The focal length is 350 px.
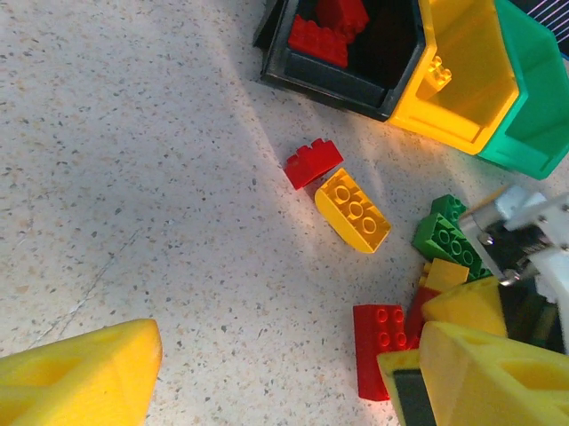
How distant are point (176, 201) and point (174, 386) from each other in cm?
11.1

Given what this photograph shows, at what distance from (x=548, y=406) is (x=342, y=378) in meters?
0.21

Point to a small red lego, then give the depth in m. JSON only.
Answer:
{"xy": [313, 163], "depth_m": 0.250}

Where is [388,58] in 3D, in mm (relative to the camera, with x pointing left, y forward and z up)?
(-91, 302, 136)

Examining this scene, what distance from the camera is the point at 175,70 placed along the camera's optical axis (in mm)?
257

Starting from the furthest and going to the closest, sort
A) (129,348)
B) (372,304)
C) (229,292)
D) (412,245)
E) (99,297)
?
(412,245) > (372,304) > (229,292) > (99,297) > (129,348)

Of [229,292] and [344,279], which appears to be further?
[344,279]

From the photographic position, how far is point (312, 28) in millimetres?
301

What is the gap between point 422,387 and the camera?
0.17 meters

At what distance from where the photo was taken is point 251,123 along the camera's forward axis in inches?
10.74

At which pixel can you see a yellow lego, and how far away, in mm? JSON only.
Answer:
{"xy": [354, 211], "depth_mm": 272}

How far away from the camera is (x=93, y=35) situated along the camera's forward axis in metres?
0.24

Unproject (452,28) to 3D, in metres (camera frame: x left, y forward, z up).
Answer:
(-0.195, 0.398, 0.214)

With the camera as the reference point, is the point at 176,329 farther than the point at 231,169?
No

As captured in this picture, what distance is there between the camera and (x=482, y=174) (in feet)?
1.31

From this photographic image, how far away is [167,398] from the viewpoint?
0.19 meters

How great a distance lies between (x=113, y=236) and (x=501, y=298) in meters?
0.24

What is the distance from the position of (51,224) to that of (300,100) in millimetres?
211

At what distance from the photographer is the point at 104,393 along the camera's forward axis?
6.7 centimetres
